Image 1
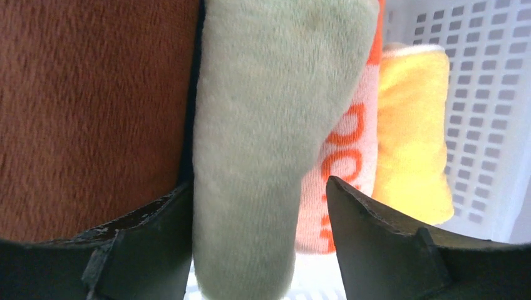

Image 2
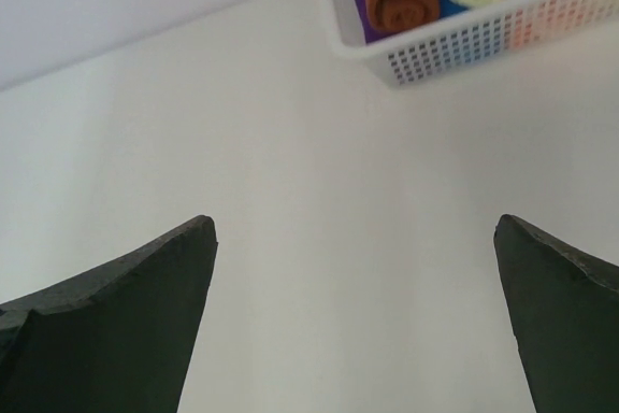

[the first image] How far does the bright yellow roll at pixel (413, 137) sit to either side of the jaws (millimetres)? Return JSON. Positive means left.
{"left_mm": -107}

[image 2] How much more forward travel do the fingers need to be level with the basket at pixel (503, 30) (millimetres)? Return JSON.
{"result_mm": 312}

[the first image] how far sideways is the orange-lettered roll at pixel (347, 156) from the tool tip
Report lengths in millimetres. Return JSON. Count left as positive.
{"left_mm": -49}

